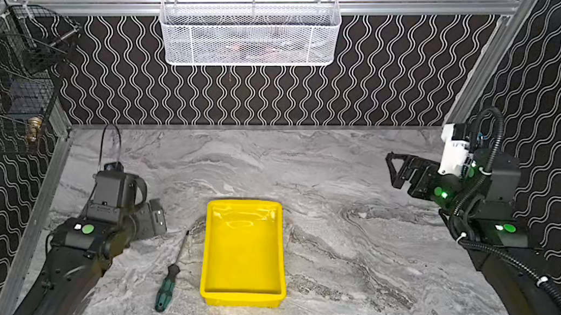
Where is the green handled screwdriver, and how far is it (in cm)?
(166, 291), 88.4 cm
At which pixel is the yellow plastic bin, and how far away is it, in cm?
(244, 242), 98.4 cm
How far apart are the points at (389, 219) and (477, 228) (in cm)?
46.0
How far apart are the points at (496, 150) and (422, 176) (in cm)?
14.4
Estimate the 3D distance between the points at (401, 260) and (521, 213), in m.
0.303
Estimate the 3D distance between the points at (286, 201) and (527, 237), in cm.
57.8
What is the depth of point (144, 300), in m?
0.898
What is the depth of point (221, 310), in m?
0.883
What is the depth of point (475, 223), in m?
0.576
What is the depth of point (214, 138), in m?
1.208
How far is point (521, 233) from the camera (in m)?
0.559
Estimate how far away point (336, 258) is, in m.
0.964
